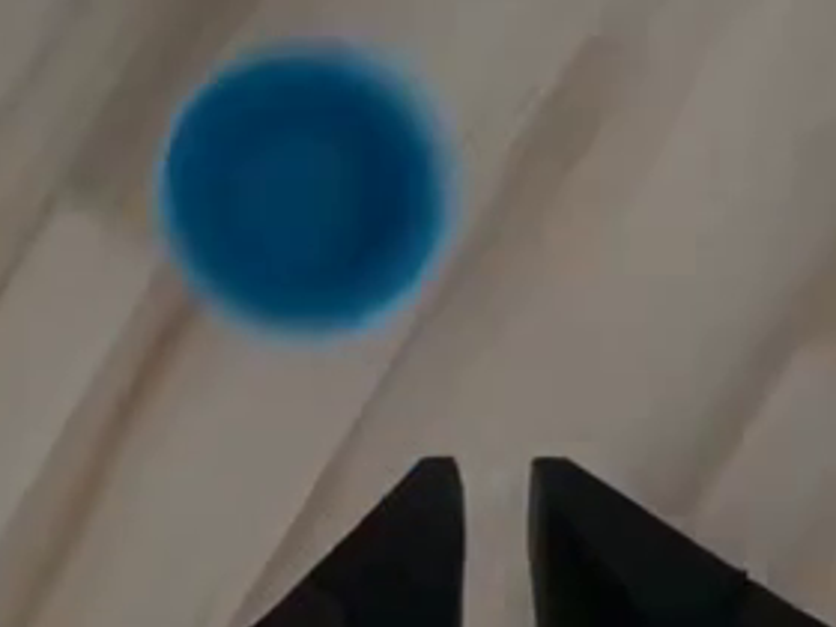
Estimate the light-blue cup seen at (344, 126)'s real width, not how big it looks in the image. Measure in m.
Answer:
0.080m
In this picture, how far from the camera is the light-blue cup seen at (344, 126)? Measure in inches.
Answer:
11.3in
